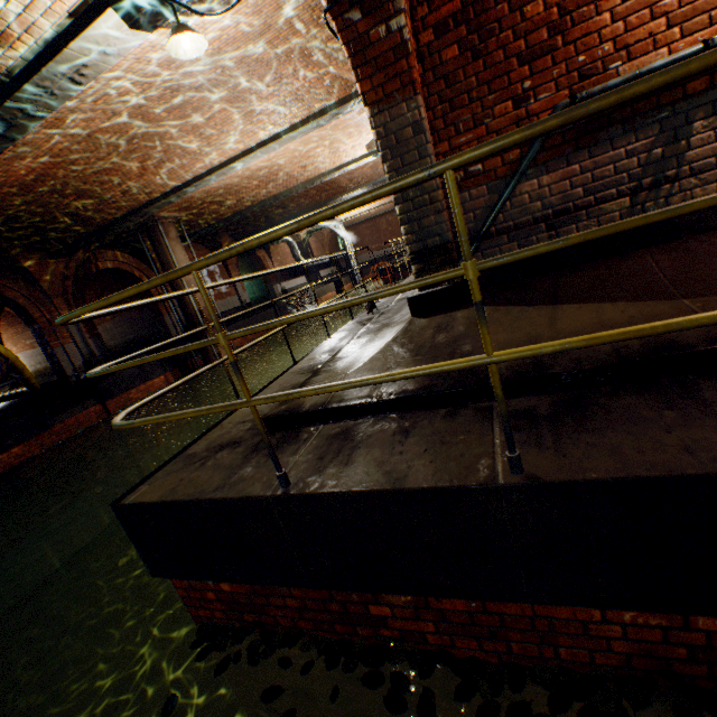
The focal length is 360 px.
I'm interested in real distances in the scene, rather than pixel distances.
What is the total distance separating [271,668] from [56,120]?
7933 millimetres

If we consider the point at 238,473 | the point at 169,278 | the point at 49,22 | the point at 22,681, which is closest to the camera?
the point at 169,278

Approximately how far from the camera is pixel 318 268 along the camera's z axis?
33469mm

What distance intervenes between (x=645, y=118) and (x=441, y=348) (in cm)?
229

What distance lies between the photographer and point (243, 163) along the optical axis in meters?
9.28

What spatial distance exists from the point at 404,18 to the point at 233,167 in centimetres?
789

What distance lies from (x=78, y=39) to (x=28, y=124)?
6.45 ft

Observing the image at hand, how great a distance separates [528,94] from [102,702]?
11676 mm

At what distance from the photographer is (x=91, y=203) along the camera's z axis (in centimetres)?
965

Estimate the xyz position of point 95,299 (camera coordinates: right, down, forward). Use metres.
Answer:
(-13.93, -3.12, 19.02)

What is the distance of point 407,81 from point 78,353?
50.3ft

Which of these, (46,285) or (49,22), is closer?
(49,22)

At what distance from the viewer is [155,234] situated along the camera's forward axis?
13117 millimetres

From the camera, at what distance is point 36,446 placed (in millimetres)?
10078

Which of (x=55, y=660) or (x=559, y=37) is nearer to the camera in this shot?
(x=559, y=37)

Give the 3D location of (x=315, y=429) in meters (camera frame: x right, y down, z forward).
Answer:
(-0.33, 0.54, 2.72)

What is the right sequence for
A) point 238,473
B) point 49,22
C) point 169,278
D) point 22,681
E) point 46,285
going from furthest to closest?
point 46,285, point 22,681, point 49,22, point 238,473, point 169,278

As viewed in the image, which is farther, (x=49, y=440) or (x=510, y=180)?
(x=49, y=440)

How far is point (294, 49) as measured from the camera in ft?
20.4

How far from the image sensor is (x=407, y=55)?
2848mm

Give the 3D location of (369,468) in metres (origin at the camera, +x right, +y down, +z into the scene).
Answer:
(0.06, 0.61, 1.99)

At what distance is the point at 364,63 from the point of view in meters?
2.95

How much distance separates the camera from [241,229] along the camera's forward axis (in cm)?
1981
